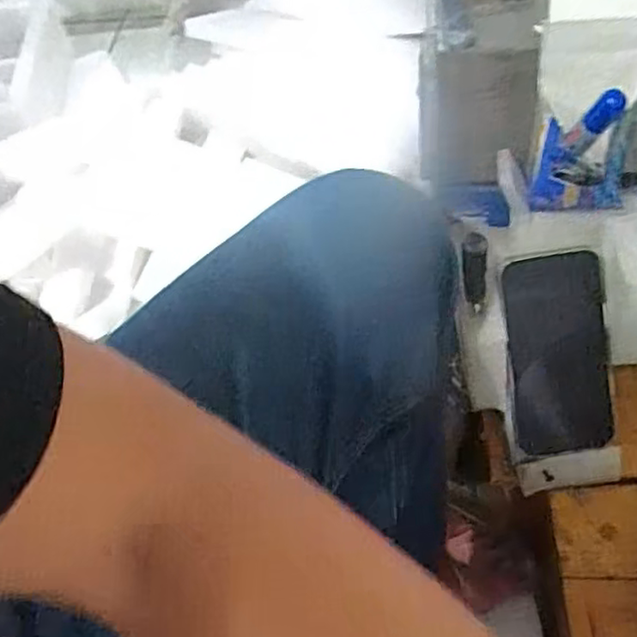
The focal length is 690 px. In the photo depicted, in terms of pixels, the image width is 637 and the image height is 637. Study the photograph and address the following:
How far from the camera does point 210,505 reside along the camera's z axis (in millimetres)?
233

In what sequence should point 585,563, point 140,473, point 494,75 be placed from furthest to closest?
point 585,563 → point 494,75 → point 140,473

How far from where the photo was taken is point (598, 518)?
1.775ft

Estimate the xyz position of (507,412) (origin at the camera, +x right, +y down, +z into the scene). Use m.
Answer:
(0.158, 0.078, 0.563)

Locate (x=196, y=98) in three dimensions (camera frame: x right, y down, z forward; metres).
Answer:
(-0.243, -0.439, 1.392)

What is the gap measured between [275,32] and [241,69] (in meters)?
0.101

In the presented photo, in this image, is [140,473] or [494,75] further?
[494,75]

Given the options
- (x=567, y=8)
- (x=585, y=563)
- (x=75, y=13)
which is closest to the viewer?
(x=567, y=8)

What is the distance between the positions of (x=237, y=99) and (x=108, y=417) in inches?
51.25

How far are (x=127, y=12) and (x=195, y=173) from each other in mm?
840

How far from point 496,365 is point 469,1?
0.260 m

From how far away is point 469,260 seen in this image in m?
0.451

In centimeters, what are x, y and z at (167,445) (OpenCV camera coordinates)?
(-5.1, 4.4, 23.8)

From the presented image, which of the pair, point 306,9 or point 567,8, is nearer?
point 567,8

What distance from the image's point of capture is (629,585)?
50.9cm

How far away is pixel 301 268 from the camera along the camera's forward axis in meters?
0.431

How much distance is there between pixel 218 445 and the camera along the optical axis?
24.3cm

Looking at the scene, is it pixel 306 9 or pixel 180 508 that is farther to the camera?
pixel 306 9

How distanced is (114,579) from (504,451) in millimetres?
438

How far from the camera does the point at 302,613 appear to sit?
225 mm

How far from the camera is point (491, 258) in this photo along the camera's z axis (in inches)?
21.17

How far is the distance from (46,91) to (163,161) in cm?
62.4

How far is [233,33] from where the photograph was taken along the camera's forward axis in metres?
1.399
